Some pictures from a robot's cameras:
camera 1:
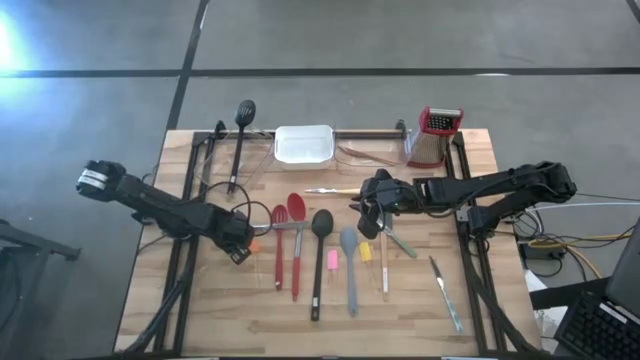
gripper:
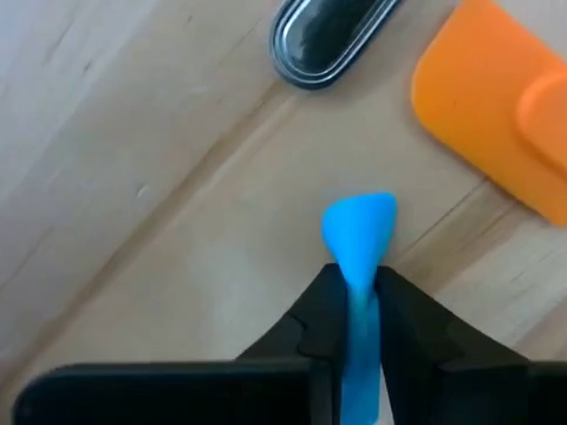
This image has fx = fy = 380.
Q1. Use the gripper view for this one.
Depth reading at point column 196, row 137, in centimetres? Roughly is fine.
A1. It's roughly 9 centimeters from the lens.

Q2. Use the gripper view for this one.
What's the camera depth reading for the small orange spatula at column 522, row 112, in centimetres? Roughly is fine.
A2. 7 centimeters or so.

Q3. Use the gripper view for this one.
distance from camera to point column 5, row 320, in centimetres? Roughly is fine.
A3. Roughly 11 centimeters from the viewpoint.

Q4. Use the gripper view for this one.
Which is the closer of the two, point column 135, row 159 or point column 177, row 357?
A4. Point column 135, row 159 is closer to the camera.

